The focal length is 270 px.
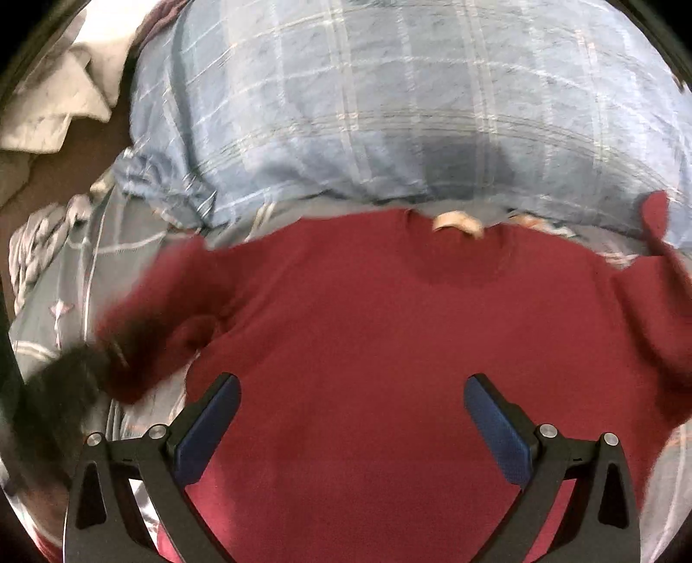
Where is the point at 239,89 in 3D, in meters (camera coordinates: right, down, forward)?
(-0.143, -0.269, 0.257)

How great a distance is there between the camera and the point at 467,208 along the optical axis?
0.272 metres

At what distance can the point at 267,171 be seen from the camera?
0.315 metres

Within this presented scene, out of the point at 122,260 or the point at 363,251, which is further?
the point at 122,260

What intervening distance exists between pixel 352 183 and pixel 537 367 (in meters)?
0.272

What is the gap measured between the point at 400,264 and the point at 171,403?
0.780ft

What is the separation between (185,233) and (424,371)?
38.4cm

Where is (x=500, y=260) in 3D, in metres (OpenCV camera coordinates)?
(0.126, -0.027, 0.194)

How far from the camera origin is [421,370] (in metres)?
0.153

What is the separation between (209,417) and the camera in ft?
0.253

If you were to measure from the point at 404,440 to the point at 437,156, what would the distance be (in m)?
0.271

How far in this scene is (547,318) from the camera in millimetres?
148

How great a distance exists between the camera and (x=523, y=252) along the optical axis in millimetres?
192

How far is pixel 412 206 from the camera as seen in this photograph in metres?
0.296

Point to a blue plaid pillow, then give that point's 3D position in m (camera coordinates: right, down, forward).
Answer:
[411,100], at (0.068, -0.204, 0.225)

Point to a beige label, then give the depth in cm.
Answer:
(456,222), 22.3 cm

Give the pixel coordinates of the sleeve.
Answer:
[160, 328]

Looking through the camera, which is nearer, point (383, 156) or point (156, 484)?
point (156, 484)

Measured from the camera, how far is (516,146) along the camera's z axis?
216 millimetres

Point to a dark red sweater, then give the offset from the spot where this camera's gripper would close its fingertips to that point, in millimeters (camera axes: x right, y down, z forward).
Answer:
(389, 338), offset (26, -7, 42)

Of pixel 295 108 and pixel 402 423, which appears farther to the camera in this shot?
pixel 295 108
